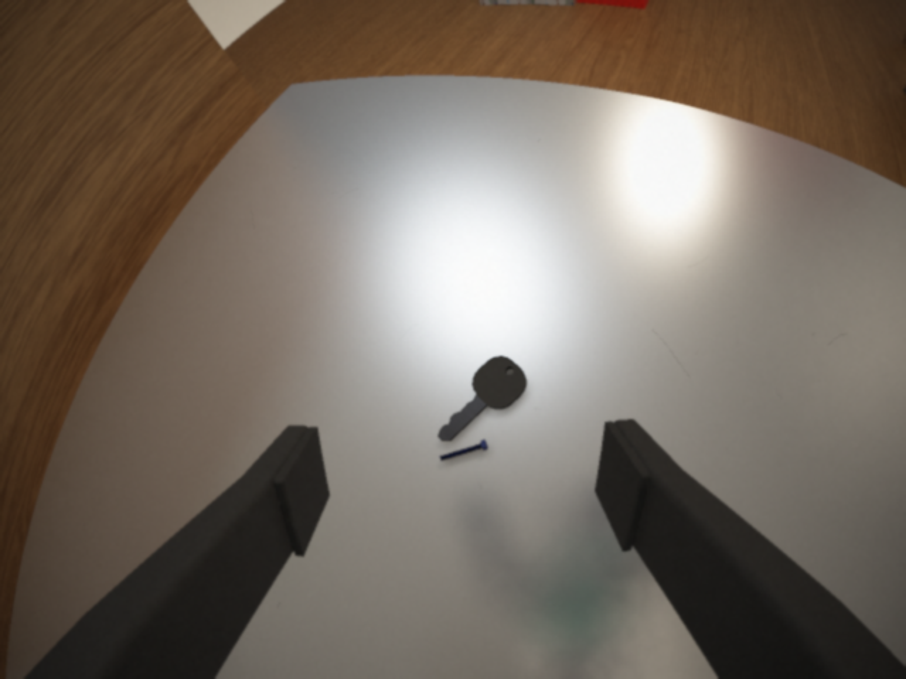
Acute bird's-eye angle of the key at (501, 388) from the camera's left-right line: 41°
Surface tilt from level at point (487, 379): 0°
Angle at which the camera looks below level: 60°
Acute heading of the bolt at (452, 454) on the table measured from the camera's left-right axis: 14°
